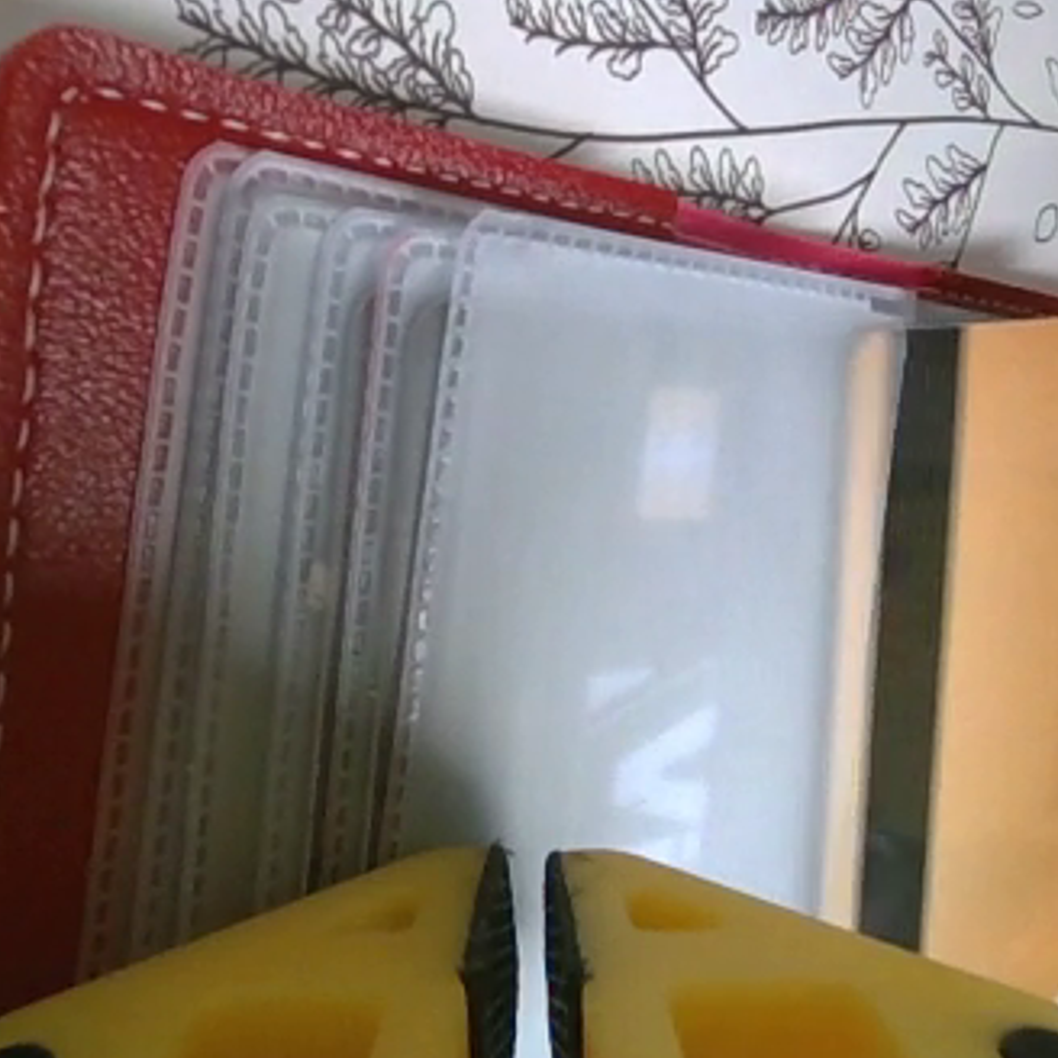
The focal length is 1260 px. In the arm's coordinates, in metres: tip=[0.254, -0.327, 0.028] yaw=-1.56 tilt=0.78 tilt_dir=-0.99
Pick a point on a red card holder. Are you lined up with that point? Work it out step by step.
Red card holder: at (91, 117)
Where the gripper would land if lowered straight down: (420, 851)
Offset right in the image ≈ -0.030 m
Offset up in the image ≈ 0.054 m
Image right, in the arm's axes = (cos(yaw), sin(yaw)) = (cos(-1.56), sin(-1.56)) = (0.011, -1.000)
Image up, in the arm's axes = (-sin(yaw), cos(yaw)) = (1.000, 0.011)
Move = offset right * image right + offset up * image up = -0.030 * (0.011, -1.000) + 0.054 * (1.000, 0.011) = (0.054, 0.031) m
Goal = tip + move = (0.254, -0.327) + (0.054, 0.031) = (0.308, -0.296) m
Distance to move = sqrt(0.054^2 + 0.031^2) = 0.062 m
Lined up (within 0.02 m)? 0.062 >= 0.02, so no
